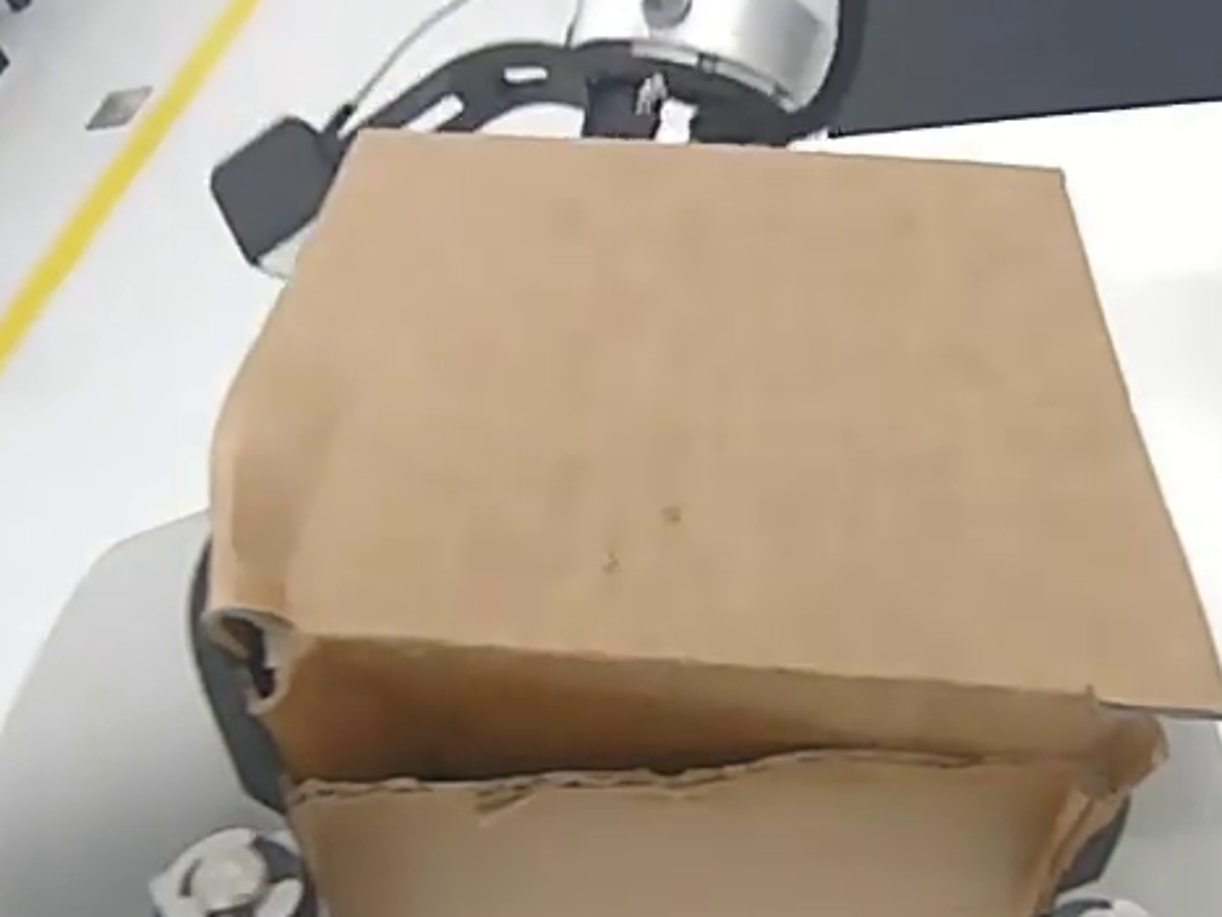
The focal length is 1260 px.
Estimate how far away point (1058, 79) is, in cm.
121.9
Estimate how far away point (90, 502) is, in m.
1.813
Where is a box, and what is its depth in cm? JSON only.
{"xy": [706, 578], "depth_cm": 10.3}
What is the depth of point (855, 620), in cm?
10.0
